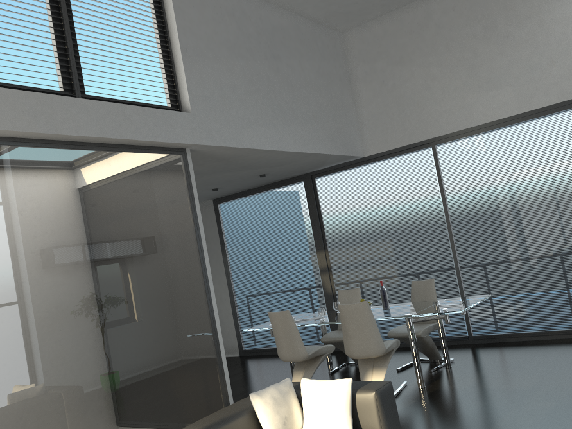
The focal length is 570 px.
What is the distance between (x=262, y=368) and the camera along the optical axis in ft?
26.7

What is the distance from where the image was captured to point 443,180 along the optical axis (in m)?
7.38

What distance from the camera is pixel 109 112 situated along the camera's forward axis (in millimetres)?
4596

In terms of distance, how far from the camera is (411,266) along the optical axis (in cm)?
772

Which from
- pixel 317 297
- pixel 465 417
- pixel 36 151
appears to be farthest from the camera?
pixel 317 297

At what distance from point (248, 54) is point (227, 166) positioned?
1.33 meters

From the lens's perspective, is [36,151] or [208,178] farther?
[208,178]

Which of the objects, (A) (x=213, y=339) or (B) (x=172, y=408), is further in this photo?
(A) (x=213, y=339)

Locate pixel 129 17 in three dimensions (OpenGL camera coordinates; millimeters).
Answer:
(-1417, 1784, -5190)

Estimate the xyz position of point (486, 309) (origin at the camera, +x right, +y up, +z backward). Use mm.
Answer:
(2517, -1190, -7123)

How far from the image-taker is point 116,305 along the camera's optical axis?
448cm

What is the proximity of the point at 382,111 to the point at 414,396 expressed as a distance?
4.00m

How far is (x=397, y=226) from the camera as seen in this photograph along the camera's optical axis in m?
7.82

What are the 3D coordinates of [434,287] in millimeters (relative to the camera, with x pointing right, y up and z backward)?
(1728, -850, -6612)

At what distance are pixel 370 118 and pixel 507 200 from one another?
218 centimetres

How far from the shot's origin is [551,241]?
6656 millimetres

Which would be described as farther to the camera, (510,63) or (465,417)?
(510,63)

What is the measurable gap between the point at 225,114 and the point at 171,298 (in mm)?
1949

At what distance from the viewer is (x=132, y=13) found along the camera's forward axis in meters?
5.23

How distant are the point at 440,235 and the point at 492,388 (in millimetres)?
2652

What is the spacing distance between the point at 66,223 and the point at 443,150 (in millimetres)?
4892

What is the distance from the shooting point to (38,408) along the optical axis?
3.84 m

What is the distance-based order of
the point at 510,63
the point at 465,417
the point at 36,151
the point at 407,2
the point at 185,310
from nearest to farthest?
1. the point at 36,151
2. the point at 465,417
3. the point at 185,310
4. the point at 510,63
5. the point at 407,2
